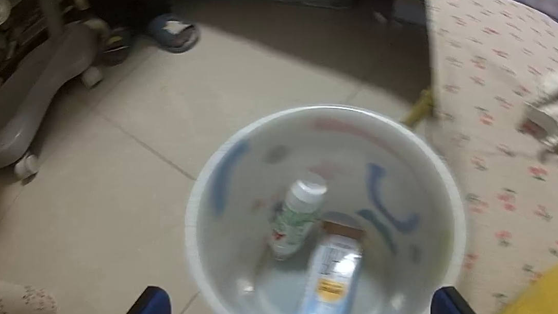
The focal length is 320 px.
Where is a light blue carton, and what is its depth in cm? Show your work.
Pixel: (331, 285)
Edges: (307, 278), (354, 289)
Size in pixels = √((354 - 307)² + (289 - 278)²) = 48 px
Real size ≈ 4.9 cm
Depth = focal length · real size / size in pixels = 320 · 4.9 / 48 = 32.7 cm
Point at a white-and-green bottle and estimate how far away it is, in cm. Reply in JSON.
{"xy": [297, 218], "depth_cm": 30.9}
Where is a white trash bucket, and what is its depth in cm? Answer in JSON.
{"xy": [210, 208], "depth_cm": 21.9}
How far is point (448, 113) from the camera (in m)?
0.24
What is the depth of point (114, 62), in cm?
77.1
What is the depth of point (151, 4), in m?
0.71
